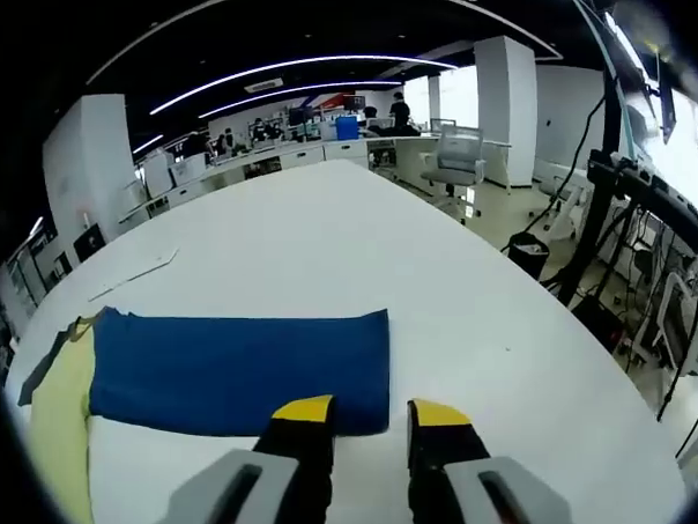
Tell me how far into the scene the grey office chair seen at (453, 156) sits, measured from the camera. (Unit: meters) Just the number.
2.132
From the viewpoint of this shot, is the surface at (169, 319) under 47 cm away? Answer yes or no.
yes
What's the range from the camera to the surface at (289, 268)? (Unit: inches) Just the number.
9.6
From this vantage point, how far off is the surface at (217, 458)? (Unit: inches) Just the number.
3.5
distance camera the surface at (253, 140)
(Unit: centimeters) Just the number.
490.4
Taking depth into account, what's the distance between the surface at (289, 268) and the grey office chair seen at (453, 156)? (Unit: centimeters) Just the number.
243.2
